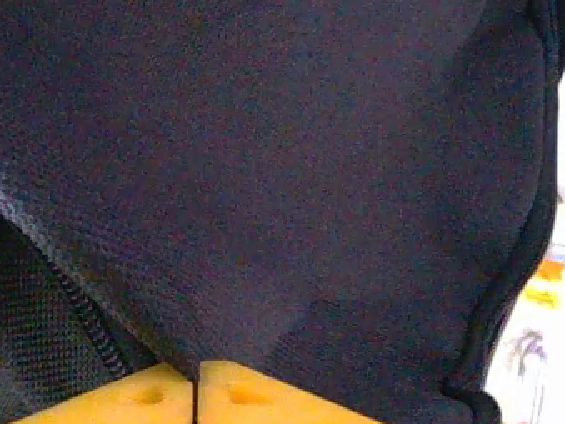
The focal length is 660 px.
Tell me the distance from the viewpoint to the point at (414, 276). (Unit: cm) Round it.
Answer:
Around 23 cm.
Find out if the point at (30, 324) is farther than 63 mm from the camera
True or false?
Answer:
True
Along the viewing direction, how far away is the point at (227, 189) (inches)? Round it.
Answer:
Depth: 6 in.
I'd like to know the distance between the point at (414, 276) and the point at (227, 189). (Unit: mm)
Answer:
Roughly 100 mm in a straight line.
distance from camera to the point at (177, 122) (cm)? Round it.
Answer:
Depth: 14 cm.
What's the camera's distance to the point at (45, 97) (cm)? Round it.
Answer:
About 10 cm from the camera.
